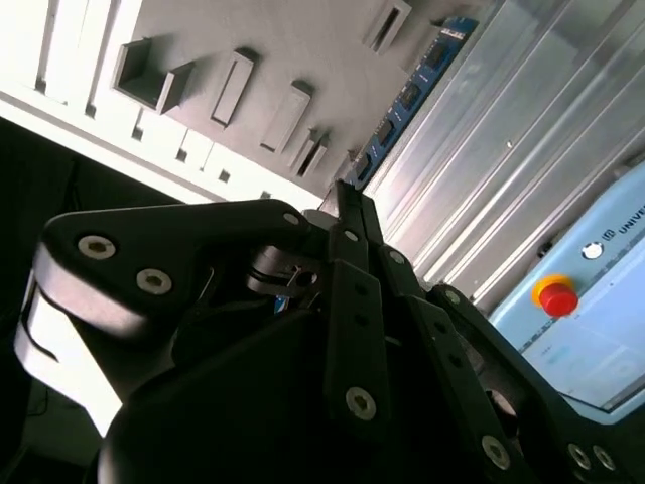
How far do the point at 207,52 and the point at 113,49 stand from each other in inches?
2.95

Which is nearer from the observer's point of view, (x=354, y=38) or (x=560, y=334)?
(x=354, y=38)

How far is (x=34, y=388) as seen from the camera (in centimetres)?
160.4

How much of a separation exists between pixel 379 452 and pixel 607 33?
0.35m

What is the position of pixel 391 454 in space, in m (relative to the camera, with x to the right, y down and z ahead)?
(0.012, 0.037, 0.069)

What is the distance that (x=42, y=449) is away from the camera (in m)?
1.80

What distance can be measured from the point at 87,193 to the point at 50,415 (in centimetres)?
109.4

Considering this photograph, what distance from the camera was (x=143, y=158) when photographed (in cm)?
34.8

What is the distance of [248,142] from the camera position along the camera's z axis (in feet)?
1.08

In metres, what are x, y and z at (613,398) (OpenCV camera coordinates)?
(0.327, 0.179, 0.442)

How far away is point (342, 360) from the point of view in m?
0.07

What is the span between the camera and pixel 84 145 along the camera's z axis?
1.122ft

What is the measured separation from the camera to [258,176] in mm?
353

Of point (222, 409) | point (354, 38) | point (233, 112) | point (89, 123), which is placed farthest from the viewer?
point (89, 123)

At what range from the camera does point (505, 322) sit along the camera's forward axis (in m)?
0.38

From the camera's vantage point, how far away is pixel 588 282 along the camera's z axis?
357 mm

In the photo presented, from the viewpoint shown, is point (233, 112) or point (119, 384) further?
point (233, 112)

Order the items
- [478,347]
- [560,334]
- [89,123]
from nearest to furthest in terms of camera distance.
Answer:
[478,347], [89,123], [560,334]

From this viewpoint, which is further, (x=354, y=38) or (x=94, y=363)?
(x=354, y=38)

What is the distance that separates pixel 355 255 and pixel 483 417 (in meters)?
0.05

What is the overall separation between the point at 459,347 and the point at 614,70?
0.32m

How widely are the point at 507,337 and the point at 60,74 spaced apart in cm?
45.6

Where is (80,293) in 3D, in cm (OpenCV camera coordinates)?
(-4.2, 1.0, 6.8)
